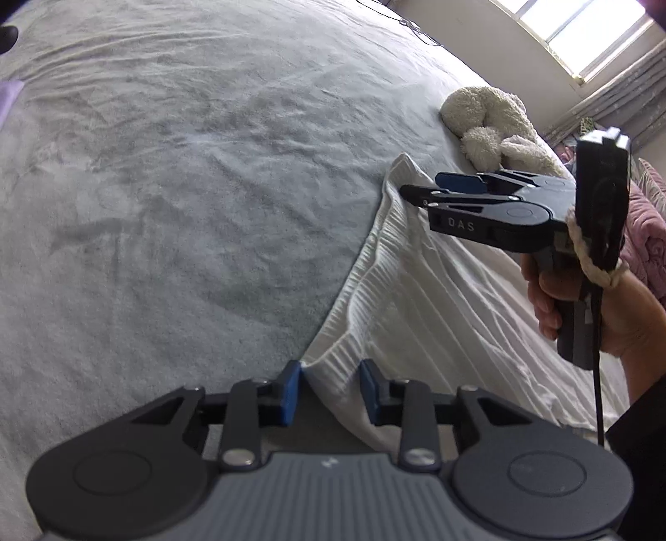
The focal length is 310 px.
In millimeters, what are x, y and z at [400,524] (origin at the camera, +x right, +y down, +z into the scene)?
(12, 40, 42)

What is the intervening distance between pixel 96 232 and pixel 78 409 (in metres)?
0.095

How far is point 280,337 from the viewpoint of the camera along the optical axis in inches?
6.44

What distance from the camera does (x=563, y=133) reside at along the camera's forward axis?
150.2 cm

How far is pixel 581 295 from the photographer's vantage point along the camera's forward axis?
6.36 inches

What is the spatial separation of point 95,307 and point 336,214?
163 millimetres

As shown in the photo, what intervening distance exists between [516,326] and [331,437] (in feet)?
0.674

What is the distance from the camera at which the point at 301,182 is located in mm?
214

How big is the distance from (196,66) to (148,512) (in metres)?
0.337

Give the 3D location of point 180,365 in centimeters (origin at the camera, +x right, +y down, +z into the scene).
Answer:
(-7.0, 3.4, 13.3)

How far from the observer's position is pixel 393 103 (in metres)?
0.353

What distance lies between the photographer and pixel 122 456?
52mm

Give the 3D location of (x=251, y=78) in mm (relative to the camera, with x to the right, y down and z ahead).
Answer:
(-78, -216, 251)

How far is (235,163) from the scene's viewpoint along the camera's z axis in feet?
0.648

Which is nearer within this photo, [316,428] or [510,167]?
[316,428]

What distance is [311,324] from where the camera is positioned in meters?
0.174

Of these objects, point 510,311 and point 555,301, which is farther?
point 510,311

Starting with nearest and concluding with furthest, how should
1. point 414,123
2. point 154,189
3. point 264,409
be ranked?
point 264,409 < point 154,189 < point 414,123

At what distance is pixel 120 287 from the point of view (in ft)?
0.435

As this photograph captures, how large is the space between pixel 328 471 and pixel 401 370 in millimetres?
124

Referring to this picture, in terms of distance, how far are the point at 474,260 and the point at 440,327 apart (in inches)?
3.82

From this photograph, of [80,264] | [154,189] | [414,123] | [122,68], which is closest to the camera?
[80,264]

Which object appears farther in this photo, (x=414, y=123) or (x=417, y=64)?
(x=417, y=64)
